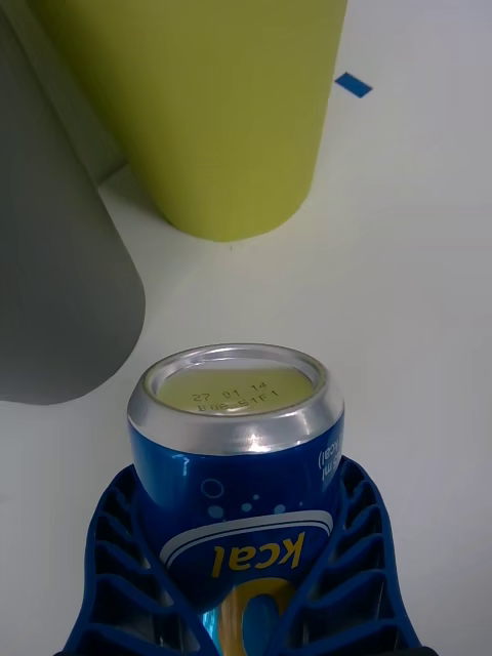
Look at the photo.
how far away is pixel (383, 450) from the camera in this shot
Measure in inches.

around 10.6 in

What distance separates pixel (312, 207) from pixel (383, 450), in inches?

around 8.0 in

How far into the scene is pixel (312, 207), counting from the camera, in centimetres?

around 34.5 cm

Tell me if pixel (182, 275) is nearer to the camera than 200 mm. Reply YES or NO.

NO

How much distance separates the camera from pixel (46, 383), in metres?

around 0.275 m

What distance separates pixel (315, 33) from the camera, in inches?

around 7.8 in

